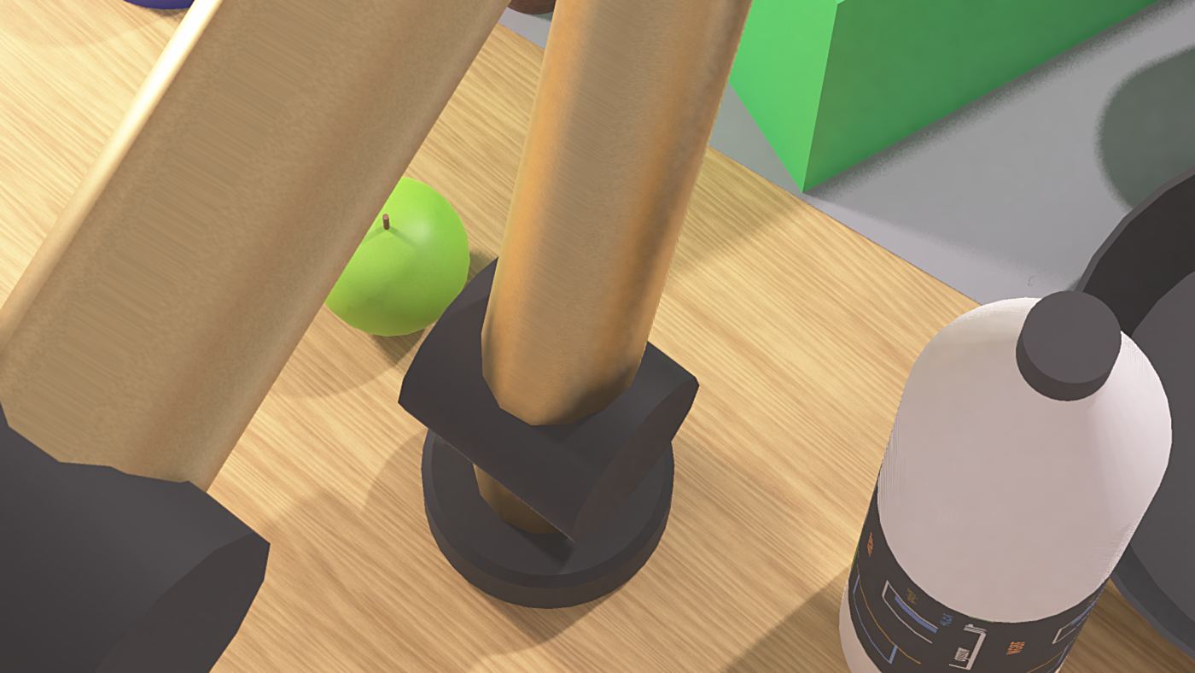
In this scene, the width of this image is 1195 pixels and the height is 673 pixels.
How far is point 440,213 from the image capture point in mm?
1314

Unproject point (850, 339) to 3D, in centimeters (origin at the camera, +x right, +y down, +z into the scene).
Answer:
(10.1, 0.1, 135.2)

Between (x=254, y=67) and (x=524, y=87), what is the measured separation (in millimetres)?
706

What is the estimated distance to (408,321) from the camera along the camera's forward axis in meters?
1.314

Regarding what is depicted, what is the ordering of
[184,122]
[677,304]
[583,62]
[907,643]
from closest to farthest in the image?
[184,122] → [583,62] → [907,643] → [677,304]

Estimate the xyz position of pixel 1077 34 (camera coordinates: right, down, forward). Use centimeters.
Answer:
(19.7, -12.4, 139.0)

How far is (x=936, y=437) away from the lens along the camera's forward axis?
3.526 feet

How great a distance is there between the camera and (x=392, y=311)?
1.308 metres

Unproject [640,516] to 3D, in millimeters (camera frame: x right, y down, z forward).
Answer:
(16, 68, 1287)

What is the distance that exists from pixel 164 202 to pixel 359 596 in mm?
640

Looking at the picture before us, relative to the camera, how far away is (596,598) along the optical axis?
4.284 ft

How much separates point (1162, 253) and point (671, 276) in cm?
19.6

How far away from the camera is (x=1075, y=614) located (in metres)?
1.168

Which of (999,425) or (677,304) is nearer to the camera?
(999,425)

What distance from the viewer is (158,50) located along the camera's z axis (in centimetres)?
139.3

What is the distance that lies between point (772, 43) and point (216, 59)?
0.640m

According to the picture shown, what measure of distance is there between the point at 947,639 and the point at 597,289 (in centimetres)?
18.9

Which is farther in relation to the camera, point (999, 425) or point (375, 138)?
point (999, 425)

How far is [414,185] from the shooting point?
1319 mm

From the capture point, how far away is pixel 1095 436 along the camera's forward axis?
3.440ft

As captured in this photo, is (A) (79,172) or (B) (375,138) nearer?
(B) (375,138)

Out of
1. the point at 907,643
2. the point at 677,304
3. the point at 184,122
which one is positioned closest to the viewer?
the point at 184,122

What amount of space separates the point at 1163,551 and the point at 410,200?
1.062 feet
